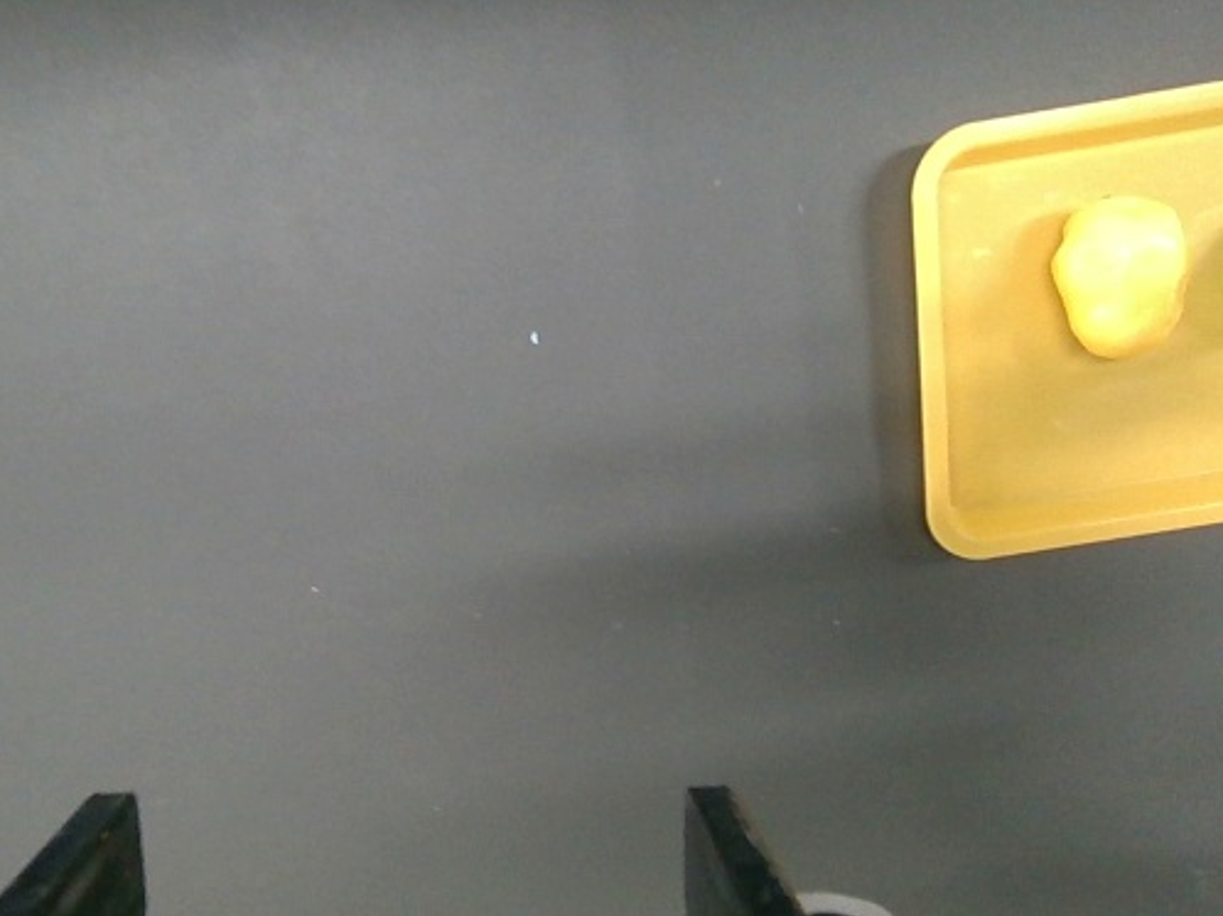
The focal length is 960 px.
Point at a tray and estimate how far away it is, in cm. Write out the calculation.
Position in the image: (1059, 512)
Edges: (1081, 106), (1099, 540)
Span in the image = √((1099 - 1081)² + (540 - 106)²) = 434 px
Real span ≈ 26.5 cm
Depth = focal length · real span / span in the image = 960 · 26.5 / 434 = 58.6 cm
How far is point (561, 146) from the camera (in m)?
0.56
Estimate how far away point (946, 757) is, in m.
0.66
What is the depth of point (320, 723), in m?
0.66
